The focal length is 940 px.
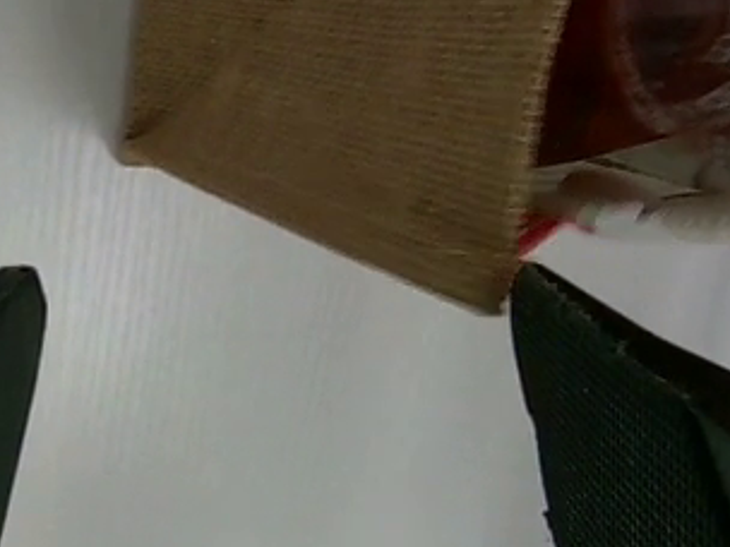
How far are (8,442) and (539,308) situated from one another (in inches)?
3.03

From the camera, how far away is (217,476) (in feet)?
1.12

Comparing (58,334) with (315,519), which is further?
(315,519)

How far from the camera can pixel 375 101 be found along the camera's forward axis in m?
0.18

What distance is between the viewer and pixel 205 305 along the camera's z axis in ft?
1.03

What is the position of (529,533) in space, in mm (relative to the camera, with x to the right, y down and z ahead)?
(73, 117, 450)

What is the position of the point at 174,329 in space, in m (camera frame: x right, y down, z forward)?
(-0.063, 0.019, 0.310)

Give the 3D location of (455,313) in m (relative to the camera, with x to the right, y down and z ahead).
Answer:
(0.035, 0.015, 0.381)

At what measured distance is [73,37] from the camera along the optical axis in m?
0.26

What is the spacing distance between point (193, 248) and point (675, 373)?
0.22 metres

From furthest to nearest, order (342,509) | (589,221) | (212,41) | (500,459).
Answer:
1. (500,459)
2. (342,509)
3. (212,41)
4. (589,221)

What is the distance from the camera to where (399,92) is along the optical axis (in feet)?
0.59

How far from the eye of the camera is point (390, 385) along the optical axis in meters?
0.37

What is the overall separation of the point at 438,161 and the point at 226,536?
0.735 ft

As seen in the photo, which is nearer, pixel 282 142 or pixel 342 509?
pixel 282 142

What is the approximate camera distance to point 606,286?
0.43 meters

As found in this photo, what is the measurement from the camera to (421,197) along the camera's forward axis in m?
0.17

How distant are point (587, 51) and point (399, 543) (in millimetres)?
282

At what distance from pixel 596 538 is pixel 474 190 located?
67 millimetres

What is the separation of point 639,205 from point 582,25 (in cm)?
3.4

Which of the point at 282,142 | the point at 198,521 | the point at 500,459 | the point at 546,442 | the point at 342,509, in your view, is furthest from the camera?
the point at 500,459

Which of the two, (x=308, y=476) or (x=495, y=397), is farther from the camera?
(x=495, y=397)

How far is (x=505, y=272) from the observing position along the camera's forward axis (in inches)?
6.27
